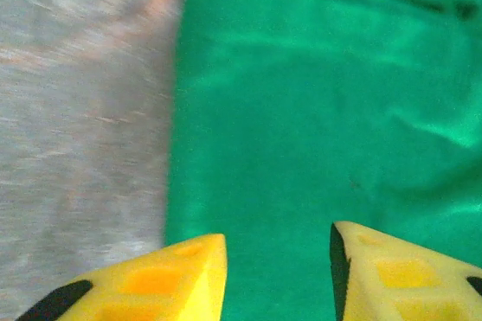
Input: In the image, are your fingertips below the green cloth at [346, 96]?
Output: Yes.
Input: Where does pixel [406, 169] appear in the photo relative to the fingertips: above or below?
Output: Above.
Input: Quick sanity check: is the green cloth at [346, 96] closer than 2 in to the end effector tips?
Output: No.
